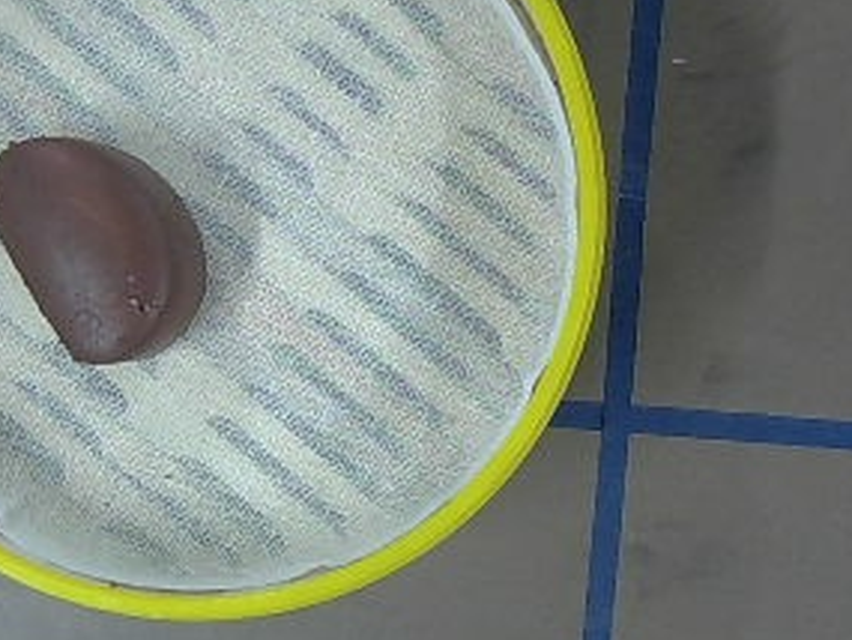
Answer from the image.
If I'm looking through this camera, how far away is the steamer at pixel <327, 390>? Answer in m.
0.404 m.
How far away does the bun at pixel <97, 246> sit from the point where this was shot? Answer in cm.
35.8 cm.
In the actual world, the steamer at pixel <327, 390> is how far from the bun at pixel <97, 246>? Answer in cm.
7.9 cm.
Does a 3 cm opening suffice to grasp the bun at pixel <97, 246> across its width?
No.
